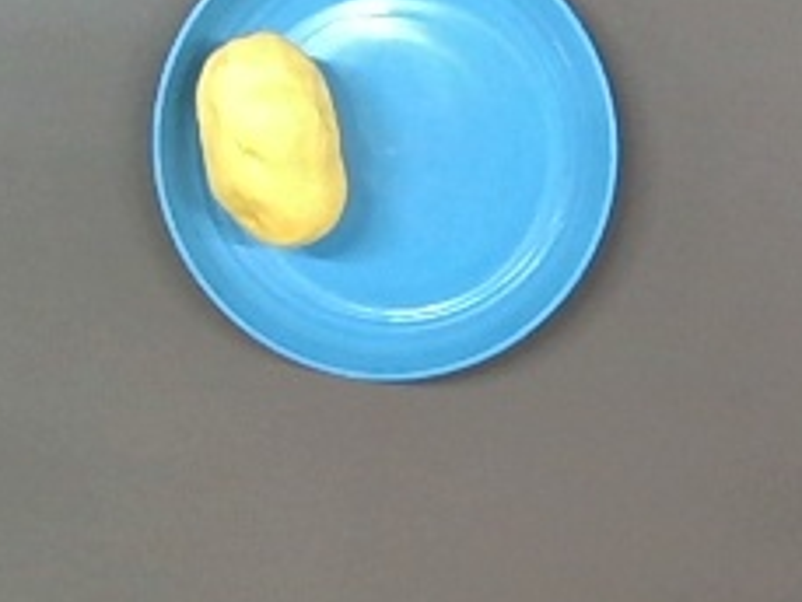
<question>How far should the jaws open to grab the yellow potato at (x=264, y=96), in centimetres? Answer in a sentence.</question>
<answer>The estimated width of the yellow potato at (x=264, y=96) is 5.4 centimetres.</answer>
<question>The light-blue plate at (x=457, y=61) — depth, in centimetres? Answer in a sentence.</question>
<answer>From where the picture was taken, the light-blue plate at (x=457, y=61) is about 59.0 centimetres away.</answer>
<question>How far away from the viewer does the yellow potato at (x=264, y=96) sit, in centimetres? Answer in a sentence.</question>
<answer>The range from the camera to the yellow potato at (x=264, y=96) is 54.2 centimetres.</answer>
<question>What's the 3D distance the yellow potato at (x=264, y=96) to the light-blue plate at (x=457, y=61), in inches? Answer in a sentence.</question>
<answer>The 3D distance between the yellow potato at (x=264, y=96) and the light-blue plate at (x=457, y=61) comes to 3.6 inches.</answer>
